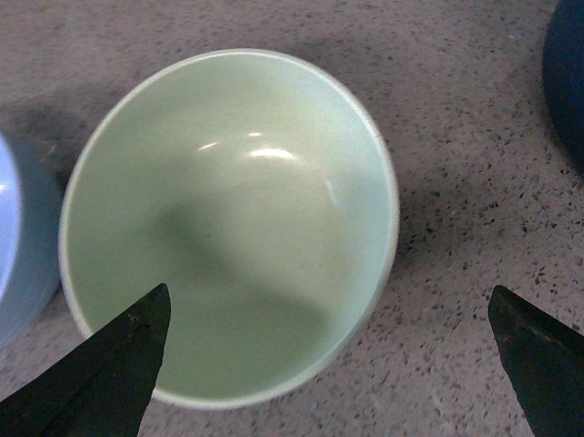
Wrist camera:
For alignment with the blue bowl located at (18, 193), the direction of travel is left.
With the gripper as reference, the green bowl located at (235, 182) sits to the left.
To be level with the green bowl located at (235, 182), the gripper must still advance 100 millimeters.
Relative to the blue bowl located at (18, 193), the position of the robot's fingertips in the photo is lower.
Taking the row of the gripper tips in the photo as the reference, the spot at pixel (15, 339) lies below it.
